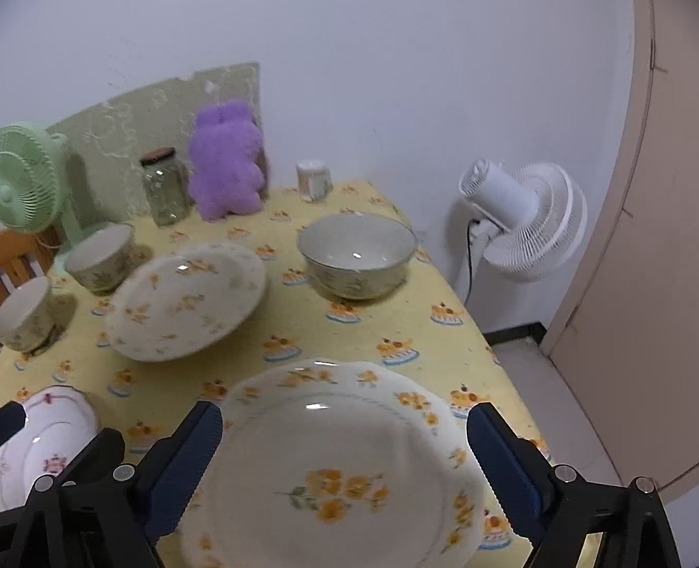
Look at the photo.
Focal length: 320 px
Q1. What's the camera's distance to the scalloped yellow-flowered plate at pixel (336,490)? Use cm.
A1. approximately 19.8 cm

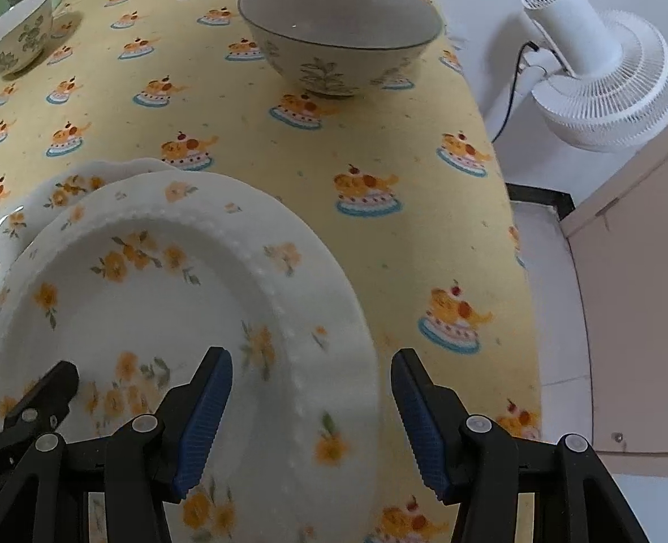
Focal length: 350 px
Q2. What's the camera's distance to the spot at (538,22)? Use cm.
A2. approximately 33.1 cm

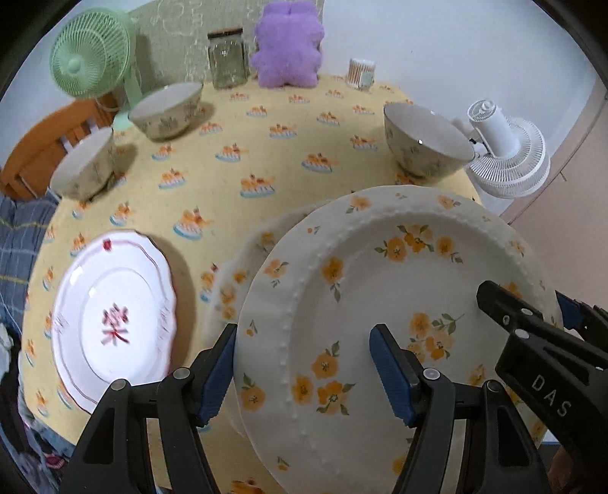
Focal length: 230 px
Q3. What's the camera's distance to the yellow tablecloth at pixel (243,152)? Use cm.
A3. approximately 27.1 cm

